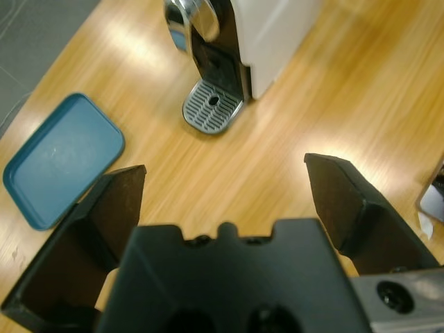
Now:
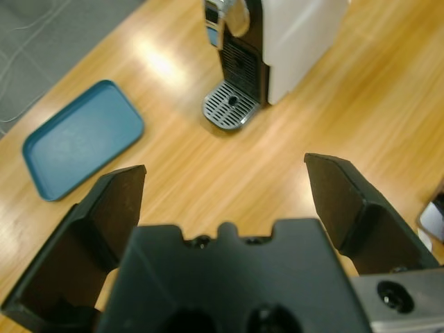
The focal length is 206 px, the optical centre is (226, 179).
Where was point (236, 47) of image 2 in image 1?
[210, 48]
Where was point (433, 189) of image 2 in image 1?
[432, 169]
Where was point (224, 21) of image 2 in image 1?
[190, 23]
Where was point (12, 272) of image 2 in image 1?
hidden
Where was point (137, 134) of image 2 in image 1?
[118, 148]
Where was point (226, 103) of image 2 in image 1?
[208, 105]
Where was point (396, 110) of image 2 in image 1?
[389, 88]
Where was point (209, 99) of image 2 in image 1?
[189, 102]
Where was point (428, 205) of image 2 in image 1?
[428, 188]
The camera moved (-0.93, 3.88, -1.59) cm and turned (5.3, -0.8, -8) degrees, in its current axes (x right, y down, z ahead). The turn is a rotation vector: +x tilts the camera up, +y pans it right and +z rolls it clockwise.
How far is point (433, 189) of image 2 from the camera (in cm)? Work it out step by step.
Same point in image 1: (432, 169)
Lens distortion: too large to triangulate
Depth by eye ≈ 29.6 cm
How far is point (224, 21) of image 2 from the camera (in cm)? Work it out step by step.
Same point in image 1: (190, 23)
Lens distortion: small
Corrected for the turn = (190, 23) rotated by (-5.3, 0.8, 8) degrees = (214, 48)
Parallax in y = 48 - 21 = 27 px
Pixels from centre = 48 - 179 = -131 px
Depth = (focal length * move down - pixels from centre * move ahead) / parallax = (206 * 3.88 - (-131) * (-1.59)) / 27 = (799.28 - 208.29) / 27 = 590.99 / 27 = 21.9 cm
